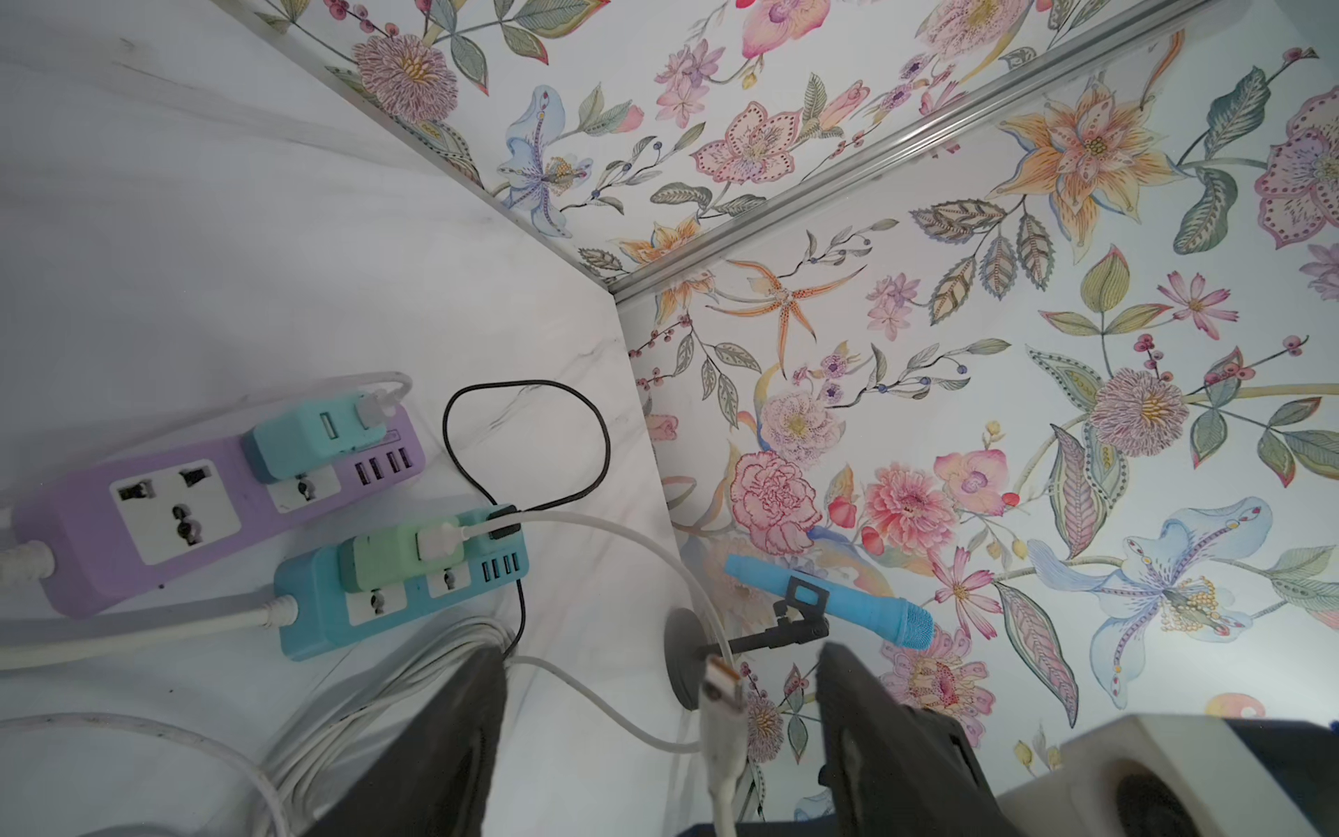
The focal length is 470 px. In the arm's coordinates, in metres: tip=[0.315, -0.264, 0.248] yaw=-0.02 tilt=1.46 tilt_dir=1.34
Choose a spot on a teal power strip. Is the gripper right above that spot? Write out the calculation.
Teal power strip: pixel (341, 617)
Where the gripper would land: (87, 810)
Gap right in the picture: about 0.036 m
Gap up in the picture: about 0.075 m
Picture right, in the arm's axes = (cos(yaw), sin(yaw)) = (cos(-0.02), sin(-0.02)) = (1.000, -0.020)
Picture up, in the arm's axes = (-sin(yaw), cos(yaw)) = (0.020, 1.000)
Move = gap right * picture right + gap up * picture up = 0.036 * (1.000, -0.020) + 0.075 * (0.020, 1.000) = (0.037, 0.074) m
Goal = tip + move = (0.315, -0.264) + (0.037, 0.074) = (0.352, -0.190) m
Length of the move = sqrt(0.037^2 + 0.074^2) = 0.083 m
Lined up (within 0.02 m)? 0.083 >= 0.02, so no
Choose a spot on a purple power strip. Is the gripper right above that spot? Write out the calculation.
Purple power strip: pixel (118, 527)
Where the gripper would land: (87, 810)
Gap right in the picture: about -0.056 m, ignoring height (the point only appears right of the landing spot because of the viewpoint)
Gap up in the picture: about 0.067 m
Picture right, in the arm's axes = (cos(yaw), sin(yaw)) = (cos(-0.02), sin(-0.02)) = (1.000, -0.020)
Picture up, in the arm's axes = (-sin(yaw), cos(yaw)) = (0.020, 1.000)
Move = gap right * picture right + gap up * picture up = -0.056 * (1.000, -0.020) + 0.067 * (0.020, 1.000) = (-0.055, 0.068) m
Goal = tip + move = (0.315, -0.264) + (-0.055, 0.068) = (0.260, -0.196) m
Length of the move = sqrt((-0.055)^2 + 0.068^2) = 0.087 m
Lined up (within 0.02 m)? 0.087 >= 0.02, so no
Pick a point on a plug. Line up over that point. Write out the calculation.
Plug: pixel (295, 443)
Where the gripper would land: (87, 810)
Gap right in the picture: about -0.037 m, ignoring height (the point only appears right of the landing spot because of the viewpoint)
Gap up in the picture: about 0.110 m
Picture right, in the arm's axes = (cos(yaw), sin(yaw)) = (cos(-0.02), sin(-0.02)) = (1.000, -0.020)
Picture up, in the arm's axes = (-sin(yaw), cos(yaw)) = (0.020, 1.000)
Move = gap right * picture right + gap up * picture up = -0.037 * (1.000, -0.020) + 0.110 * (0.020, 1.000) = (-0.035, 0.111) m
Goal = tip + move = (0.315, -0.264) + (-0.035, 0.111) = (0.280, -0.153) m
Length of the move = sqrt((-0.035)^2 + 0.111^2) = 0.116 m
Lined up before moving (within 0.02 m)? 0.116 >= 0.02, so no
